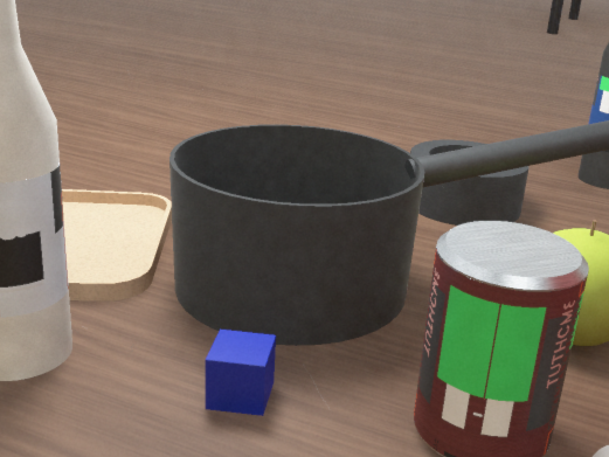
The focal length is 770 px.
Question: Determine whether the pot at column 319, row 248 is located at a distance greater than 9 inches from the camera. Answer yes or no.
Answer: yes

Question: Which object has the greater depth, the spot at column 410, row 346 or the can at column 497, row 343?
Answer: spot at column 410, row 346

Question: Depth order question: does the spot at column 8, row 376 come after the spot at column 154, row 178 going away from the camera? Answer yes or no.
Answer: no

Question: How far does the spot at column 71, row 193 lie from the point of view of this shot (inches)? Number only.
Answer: 26.2

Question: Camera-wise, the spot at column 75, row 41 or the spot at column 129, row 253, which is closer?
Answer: spot at column 129, row 253

